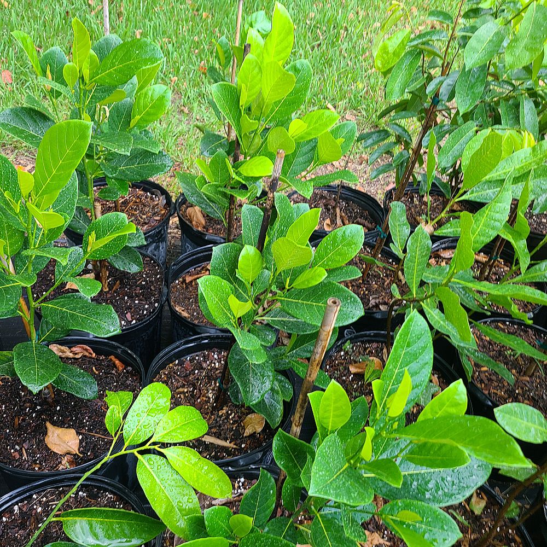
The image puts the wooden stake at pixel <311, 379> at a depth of 1.00 metres.
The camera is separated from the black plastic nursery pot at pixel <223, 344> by 1.57 metres.
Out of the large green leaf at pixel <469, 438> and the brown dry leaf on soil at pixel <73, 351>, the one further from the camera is the brown dry leaf on soil.
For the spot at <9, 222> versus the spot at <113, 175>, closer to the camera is the spot at <9, 222>.
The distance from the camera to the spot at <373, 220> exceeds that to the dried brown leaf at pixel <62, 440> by 0.70 metres.
